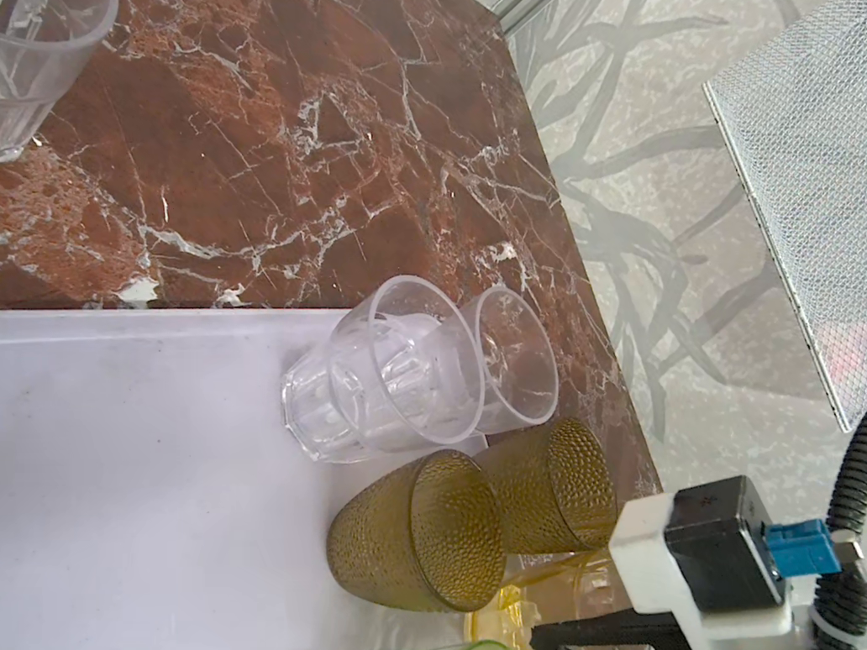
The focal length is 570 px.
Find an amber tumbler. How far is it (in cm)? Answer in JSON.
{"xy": [415, 537], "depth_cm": 25.5}
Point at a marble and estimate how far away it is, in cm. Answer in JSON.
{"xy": [286, 146], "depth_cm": 39.2}
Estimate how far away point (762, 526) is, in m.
0.188
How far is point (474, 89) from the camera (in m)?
0.636
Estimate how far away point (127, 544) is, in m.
0.244
